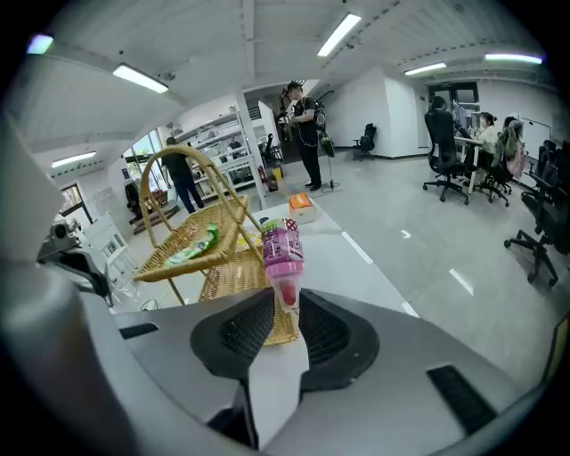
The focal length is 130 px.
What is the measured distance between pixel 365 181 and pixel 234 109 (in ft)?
10.052

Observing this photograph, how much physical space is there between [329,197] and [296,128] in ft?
3.533

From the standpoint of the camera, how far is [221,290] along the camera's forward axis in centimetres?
31.5

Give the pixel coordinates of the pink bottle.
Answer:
(281,253)

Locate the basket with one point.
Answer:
(192,240)

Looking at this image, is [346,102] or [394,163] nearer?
[394,163]

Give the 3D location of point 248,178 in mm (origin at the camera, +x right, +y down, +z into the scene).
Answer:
(-1042, -1172, 3412)

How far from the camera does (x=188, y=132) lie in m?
2.322

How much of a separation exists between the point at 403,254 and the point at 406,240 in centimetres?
16.4

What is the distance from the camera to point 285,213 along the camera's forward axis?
2.159 ft

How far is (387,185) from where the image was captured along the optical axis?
171.3 cm

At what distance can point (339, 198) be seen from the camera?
1683 millimetres

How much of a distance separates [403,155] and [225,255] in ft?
16.413

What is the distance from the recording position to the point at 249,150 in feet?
10.279

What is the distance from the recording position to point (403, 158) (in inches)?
119.21

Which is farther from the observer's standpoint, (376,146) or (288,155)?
(288,155)

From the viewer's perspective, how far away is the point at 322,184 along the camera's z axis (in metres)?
2.260

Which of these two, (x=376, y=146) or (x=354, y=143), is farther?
(x=354, y=143)

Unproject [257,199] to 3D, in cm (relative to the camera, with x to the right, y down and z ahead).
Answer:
(-52.2, -40.3, 233.7)
